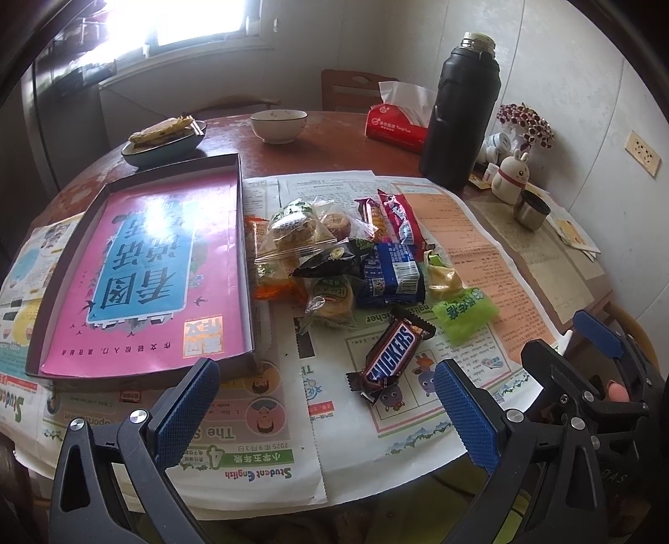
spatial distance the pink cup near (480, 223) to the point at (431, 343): can't see any pink cup
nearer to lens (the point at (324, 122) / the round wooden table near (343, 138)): the round wooden table near (343, 138)
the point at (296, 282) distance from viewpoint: 19.7 centimeters
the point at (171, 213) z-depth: 26.2 centimeters
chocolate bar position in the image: (391, 356)
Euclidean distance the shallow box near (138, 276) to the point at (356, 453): 23.9 centimeters
